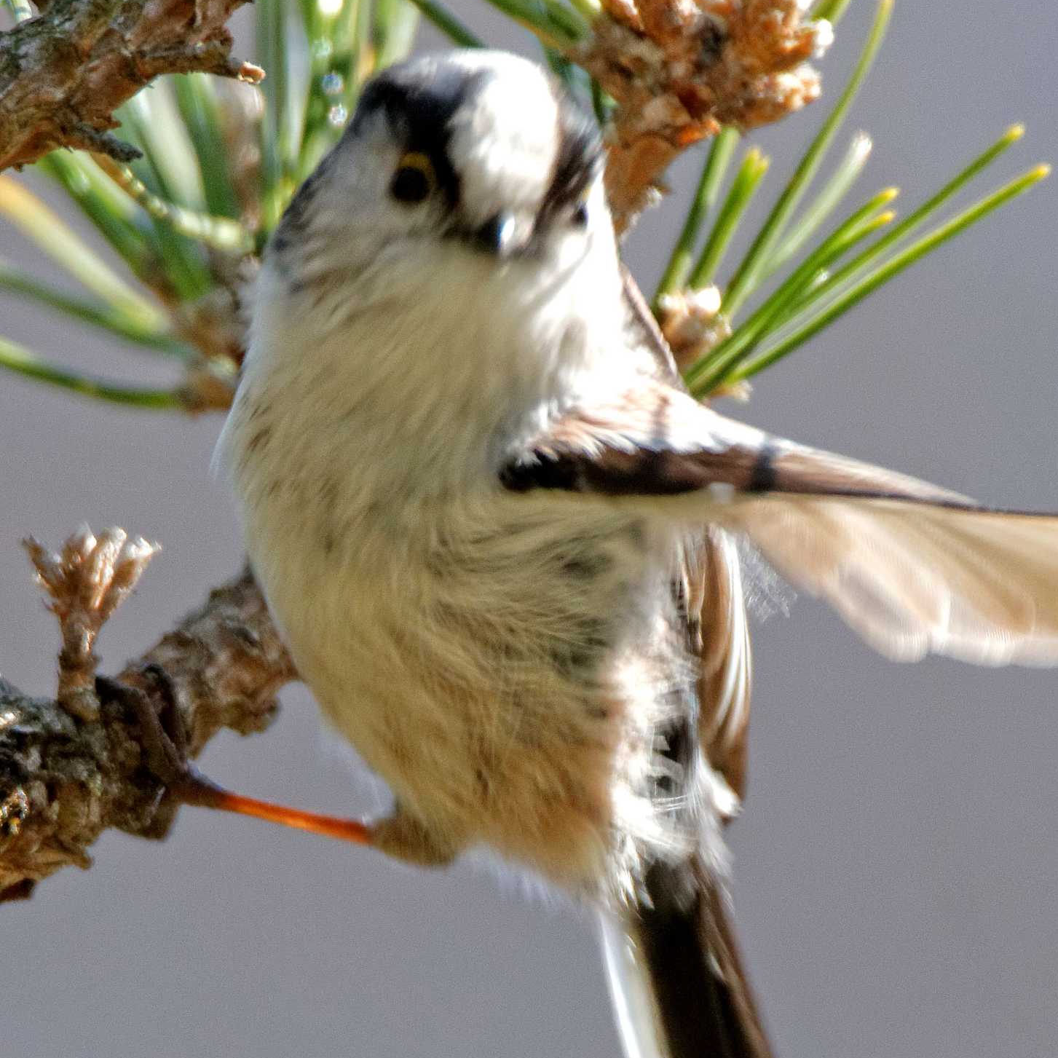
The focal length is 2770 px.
**How far are the green pine needle seen at (880, 278) and the small bird seen at (624, 637) from each other? A rough figure will do. Use a full sentence.**
The direct distance between the green pine needle seen at (880, 278) and the small bird seen at (624, 637) works out to 43 mm.

